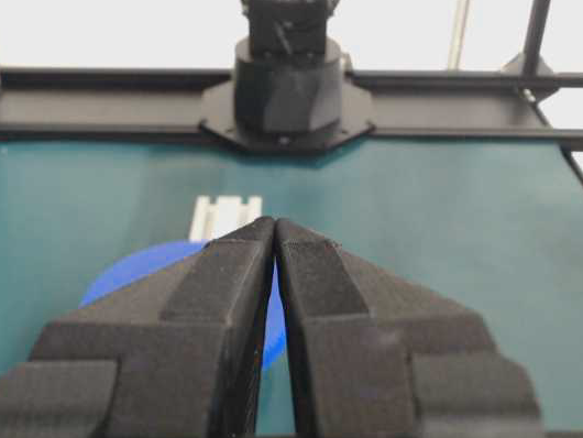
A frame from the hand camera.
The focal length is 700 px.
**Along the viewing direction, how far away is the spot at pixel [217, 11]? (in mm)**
Approx. 1149mm

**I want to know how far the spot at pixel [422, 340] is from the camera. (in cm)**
Approx. 9.1cm

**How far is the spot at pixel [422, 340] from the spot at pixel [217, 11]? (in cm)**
Approx. 112.6cm

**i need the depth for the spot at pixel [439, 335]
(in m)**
Approx. 0.091m

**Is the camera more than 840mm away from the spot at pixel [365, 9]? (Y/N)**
Y

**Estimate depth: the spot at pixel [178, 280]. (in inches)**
Approx. 4.5in

